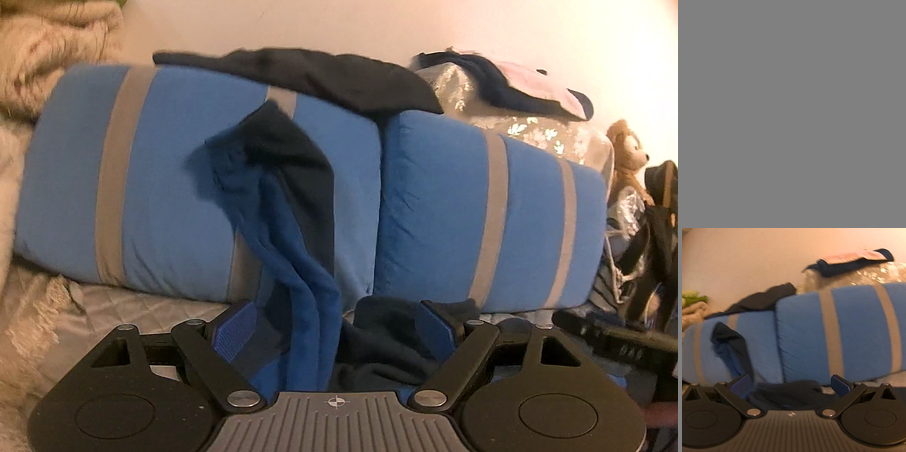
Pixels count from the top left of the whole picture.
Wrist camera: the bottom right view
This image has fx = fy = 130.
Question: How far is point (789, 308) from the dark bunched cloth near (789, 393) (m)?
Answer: Around 0.284 meters.

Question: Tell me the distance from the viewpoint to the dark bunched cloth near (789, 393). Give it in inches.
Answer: The dark bunched cloth near (789, 393) sits about 11.5 inches away.

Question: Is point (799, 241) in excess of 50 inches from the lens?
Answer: No.

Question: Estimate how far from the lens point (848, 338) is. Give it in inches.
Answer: Looks like 14.8 inches.

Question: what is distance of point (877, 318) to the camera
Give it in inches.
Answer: About 14.0 inches from the camera.

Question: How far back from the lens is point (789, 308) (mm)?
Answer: Close to 444 millimeters.

